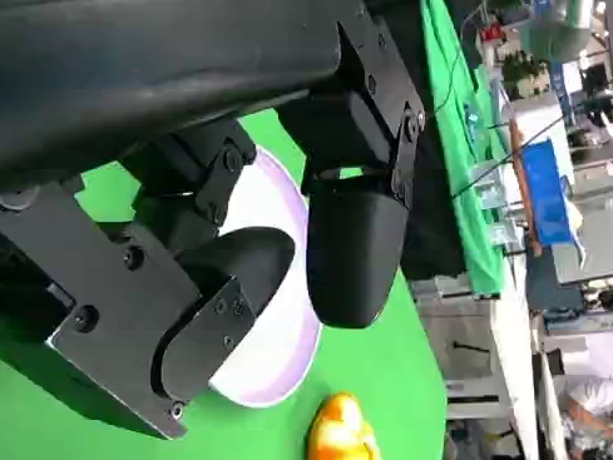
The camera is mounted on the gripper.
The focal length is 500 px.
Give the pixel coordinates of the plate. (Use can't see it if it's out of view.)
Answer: (275, 349)
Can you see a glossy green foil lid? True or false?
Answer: False.
